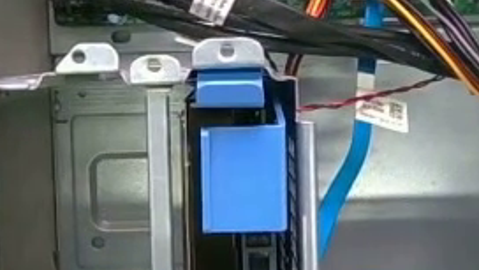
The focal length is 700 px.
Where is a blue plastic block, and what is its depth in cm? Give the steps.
Position in the image: (242, 156)
Edge pixels: (243, 127), (243, 232)
Size in pixels = 232 − 127 = 105 px
Physical size ≈ 2.6 cm
Depth = focal length × physical size / size in pixels = 700 × 2.6 / 105 = 17.3 cm
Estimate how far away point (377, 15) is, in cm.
27.5
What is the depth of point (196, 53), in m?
0.170
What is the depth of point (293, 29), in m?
0.246
